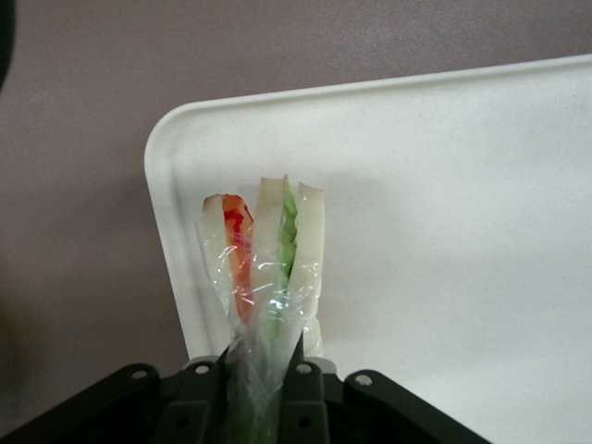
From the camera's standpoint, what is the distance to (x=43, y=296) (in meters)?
0.232

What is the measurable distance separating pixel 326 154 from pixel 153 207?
0.106 m

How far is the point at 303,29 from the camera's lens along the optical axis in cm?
18.1

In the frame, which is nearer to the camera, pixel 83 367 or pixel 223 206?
pixel 223 206

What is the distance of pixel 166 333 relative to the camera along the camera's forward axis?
23.5 centimetres

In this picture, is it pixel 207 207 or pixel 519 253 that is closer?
pixel 207 207

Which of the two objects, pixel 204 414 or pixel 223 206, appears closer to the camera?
pixel 204 414

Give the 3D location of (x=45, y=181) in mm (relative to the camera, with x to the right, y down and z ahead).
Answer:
(-149, -27, 210)

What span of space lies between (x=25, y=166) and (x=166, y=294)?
11.1 cm

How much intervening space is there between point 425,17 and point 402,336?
179 mm

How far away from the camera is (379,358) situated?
0.229 metres

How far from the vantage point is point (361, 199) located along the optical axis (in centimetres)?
20.2

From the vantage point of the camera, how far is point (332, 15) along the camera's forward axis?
17.8 cm

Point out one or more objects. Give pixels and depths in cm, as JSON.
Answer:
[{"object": "sandwich", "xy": [266, 269], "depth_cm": 14.1}, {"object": "tray", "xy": [444, 186], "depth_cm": 19.7}]

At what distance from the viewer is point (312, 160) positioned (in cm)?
19.7

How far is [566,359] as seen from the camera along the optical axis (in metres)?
0.223

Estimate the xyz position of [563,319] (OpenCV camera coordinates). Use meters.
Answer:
(0.160, 0.056, 0.215)

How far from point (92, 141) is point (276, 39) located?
0.117 m
